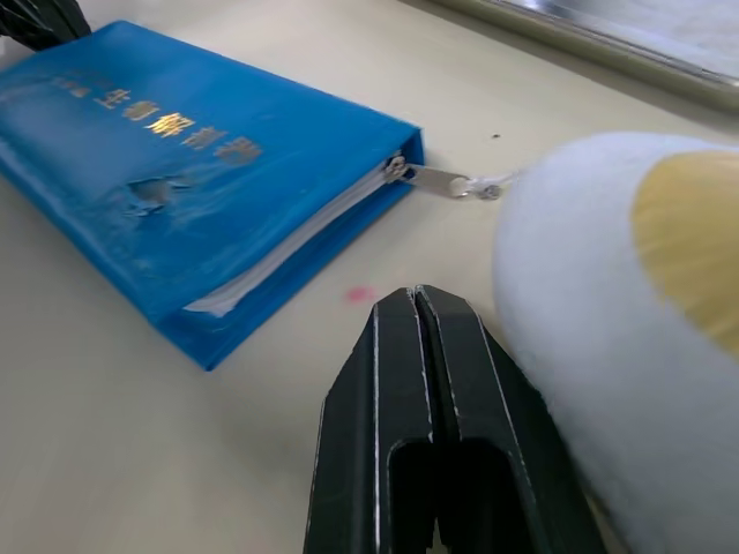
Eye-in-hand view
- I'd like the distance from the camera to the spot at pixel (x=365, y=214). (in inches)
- roughly 5 in
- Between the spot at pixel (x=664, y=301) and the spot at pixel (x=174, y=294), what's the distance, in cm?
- roughly 9 cm
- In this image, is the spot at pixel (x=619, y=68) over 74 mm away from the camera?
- yes
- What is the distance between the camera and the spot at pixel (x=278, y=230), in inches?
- roughly 4 in
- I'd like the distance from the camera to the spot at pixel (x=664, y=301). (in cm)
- roughly 6 cm
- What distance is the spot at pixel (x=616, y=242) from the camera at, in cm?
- roughly 7 cm
